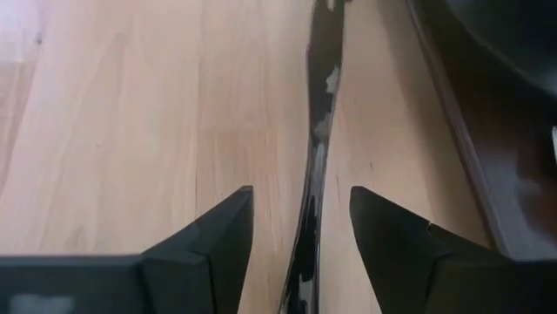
Operator: What's the straight-line gap from fingertip to the metal table knife?
[a] 2.2 centimetres
[b] 3.7 centimetres
[c] 6.3 centimetres
Robot: c
